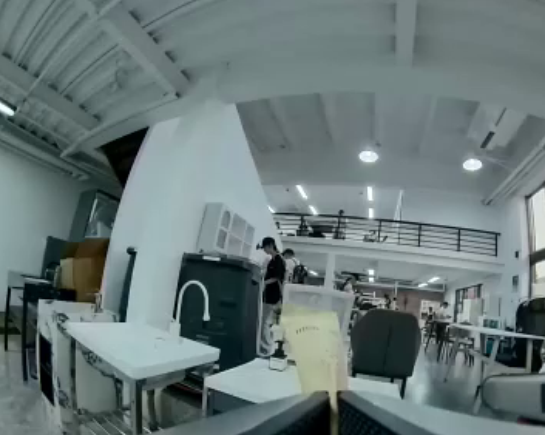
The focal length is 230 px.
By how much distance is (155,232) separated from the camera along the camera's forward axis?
1.555 metres

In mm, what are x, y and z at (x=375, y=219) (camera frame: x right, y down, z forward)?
(2783, -14, 5975)

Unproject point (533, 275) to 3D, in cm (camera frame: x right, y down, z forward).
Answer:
(568.0, 93.9, 306.5)

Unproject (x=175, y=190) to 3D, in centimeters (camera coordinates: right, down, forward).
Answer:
(-68.3, -20.3, 167.4)

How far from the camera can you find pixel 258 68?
1.801 m

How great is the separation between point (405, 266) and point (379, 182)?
234.1cm

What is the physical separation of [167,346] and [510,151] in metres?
6.970

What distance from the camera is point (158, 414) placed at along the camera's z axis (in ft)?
4.040

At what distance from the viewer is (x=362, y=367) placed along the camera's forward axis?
1079mm

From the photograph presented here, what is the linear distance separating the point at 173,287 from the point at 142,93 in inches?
82.46

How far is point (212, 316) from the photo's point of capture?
1.511 meters

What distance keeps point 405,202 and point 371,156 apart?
1545mm

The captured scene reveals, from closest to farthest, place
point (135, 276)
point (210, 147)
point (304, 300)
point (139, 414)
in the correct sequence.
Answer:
point (139, 414), point (304, 300), point (135, 276), point (210, 147)

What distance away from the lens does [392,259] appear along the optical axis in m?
5.172

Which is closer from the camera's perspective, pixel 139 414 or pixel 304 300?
pixel 139 414

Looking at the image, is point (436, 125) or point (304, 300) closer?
point (304, 300)

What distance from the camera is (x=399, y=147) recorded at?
562.0 centimetres

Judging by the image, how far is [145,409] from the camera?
0.923 metres

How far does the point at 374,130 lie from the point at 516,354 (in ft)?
18.517

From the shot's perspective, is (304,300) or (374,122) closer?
(304,300)

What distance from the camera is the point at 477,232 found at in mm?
4444

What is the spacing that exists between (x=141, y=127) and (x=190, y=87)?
87.9 centimetres

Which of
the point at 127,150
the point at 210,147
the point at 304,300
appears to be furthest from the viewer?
the point at 127,150
